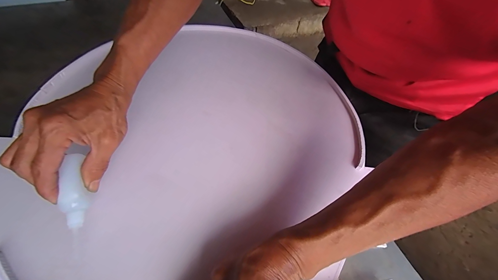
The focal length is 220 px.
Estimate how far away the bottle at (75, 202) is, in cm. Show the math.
Opposite edges: (79, 153), (75, 251)
Physical span ≈ 10.8 cm
Span in the image = √((79 − 75)² + (251 − 153)²) = 98 px
Depth = focal length × physical span ÷ span in the image = 220 × 10.8 ÷ 98 = 24.2 cm
